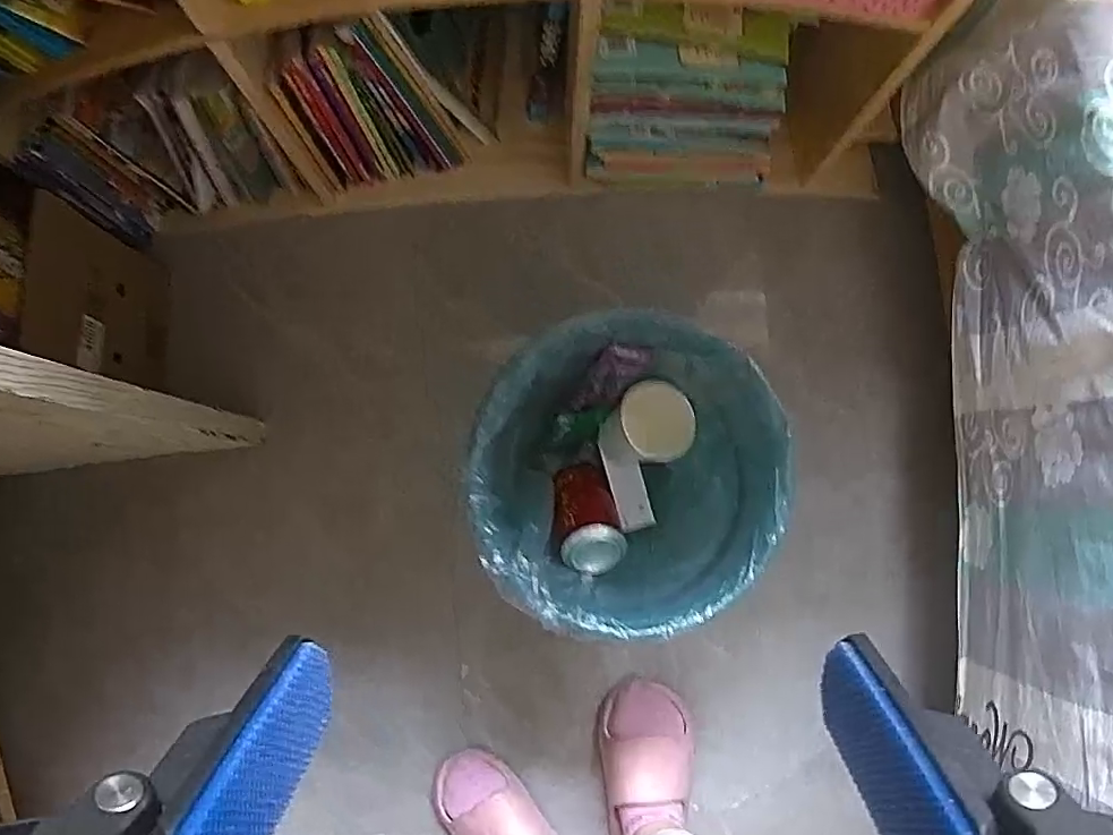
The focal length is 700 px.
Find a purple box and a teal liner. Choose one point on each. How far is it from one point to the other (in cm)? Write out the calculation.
Purple box: at (616, 364), depth ≈ 59.4 cm
Teal liner: at (715, 557), depth ≈ 58.1 cm
Difference across the image ≈ 18.5 cm
Depth difference = 59.4 − 58.1 = 1.3 cm
Distance = √(difference across the image² + depth difference²) = √(18.5² + 1.3²) = 18.5 cm
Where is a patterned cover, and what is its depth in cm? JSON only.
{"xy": [1061, 330], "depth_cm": 47.3}
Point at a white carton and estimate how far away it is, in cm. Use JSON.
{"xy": [626, 480], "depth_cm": 68.7}
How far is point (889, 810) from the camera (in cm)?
8.7
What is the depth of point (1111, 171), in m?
0.377
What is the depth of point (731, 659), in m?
0.785
